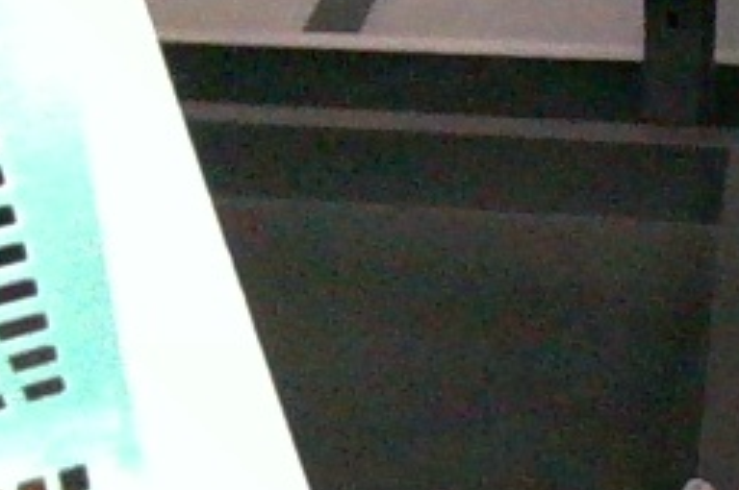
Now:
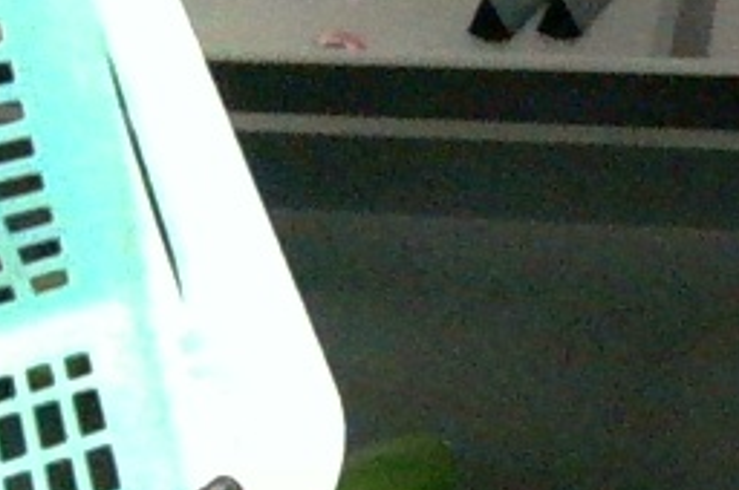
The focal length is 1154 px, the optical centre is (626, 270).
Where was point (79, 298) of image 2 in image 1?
[76, 404]
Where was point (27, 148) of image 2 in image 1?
[19, 254]
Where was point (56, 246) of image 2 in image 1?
[51, 352]
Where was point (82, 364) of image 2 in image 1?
[78, 479]
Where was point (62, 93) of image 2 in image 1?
[57, 197]
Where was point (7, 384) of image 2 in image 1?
out of view
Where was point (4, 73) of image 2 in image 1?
out of view
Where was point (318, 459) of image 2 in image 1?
out of view
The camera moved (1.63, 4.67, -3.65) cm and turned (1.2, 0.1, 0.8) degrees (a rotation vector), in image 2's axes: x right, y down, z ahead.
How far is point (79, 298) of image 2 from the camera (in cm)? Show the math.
In image 1: (76, 404)
Lens distortion: small
Corrected for the turn = (76, 404) rotated by (-1.2, -0.1, -0.8) degrees = (74, 436)
Shift in y = 436 - 298 = 138 px
Pixels from centre = 436 - 270 = 166 px
Depth = (focal length * move down - pixels from centre * move ahead) / shift = (1154 * 4.67 - 166 * (-3.65)) / 138 = (5389.18 - (-605.9)) / 138 = 5995.08 / 138 = 43.4 cm
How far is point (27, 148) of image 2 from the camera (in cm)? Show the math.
In image 1: (19, 254)
Lens distortion: small
Corrected for the turn = (19, 254) rotated by (-1.2, -0.1, -0.8) degrees = (16, 287)
Shift in y = 287 - 148 = 139 px
Pixels from centre = 287 - 270 = 17 px
Depth = (focal length * move down - pixels from centre * move ahead) / shift = (1154 * 4.67 - 17 * (-3.65)) / 139 = (5389.18 - (-62.05)) / 139 = 5451.23 / 139 = 39.2 cm
